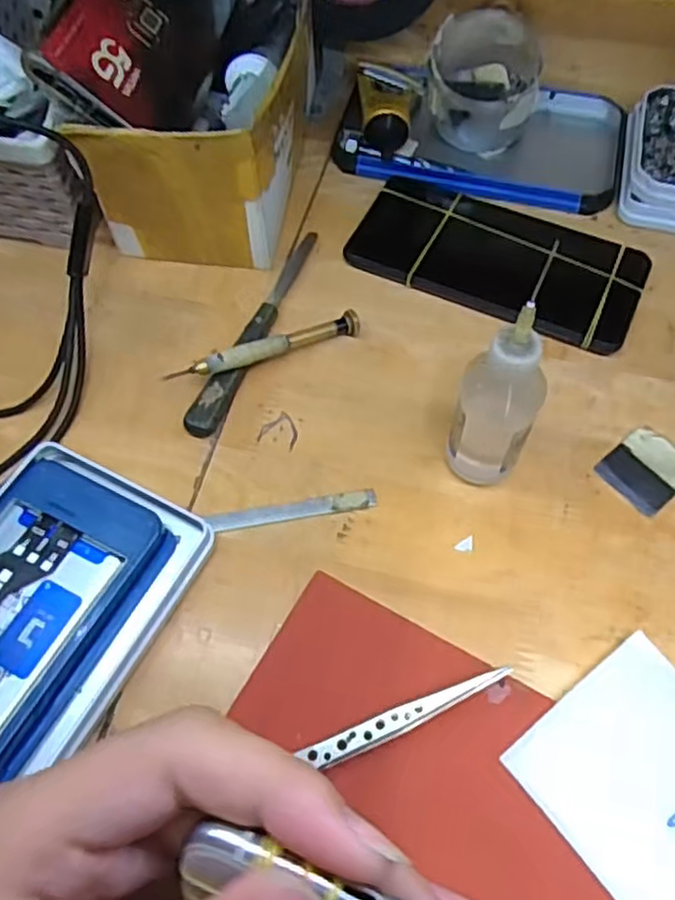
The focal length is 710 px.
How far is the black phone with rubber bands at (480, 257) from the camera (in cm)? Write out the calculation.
Opposite edges: (363, 218), (637, 308)
Real span parallel to the image plane ≈ 16.3 cm
Span in the image = √((637 − 363)² + (308 − 218)²) = 288 px
Distance = focal length × real span ÷ span in the image = 710 × 16.3 ÷ 288 = 40.2 cm
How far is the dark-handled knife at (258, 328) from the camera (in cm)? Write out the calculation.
Opposite edges: (316, 241), (189, 434)
Real span parallel to the image plane ≈ 12.5 cm
Span in the image = √((316 − 189)² + (434 − 241)²) = 231 px
Distance = focal length × real span ÷ span in the image = 710 × 12.5 ÷ 231 = 38.4 cm
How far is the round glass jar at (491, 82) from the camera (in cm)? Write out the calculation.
Opposite edges: (485, 7), (485, 158)
Real span parallel to the image plane ≈ 9.3 cm
Span in the image = 158 − 7 = 151 px
Distance = focal length × real span ÷ span in the image = 710 × 9.3 ÷ 151 = 43.7 cm
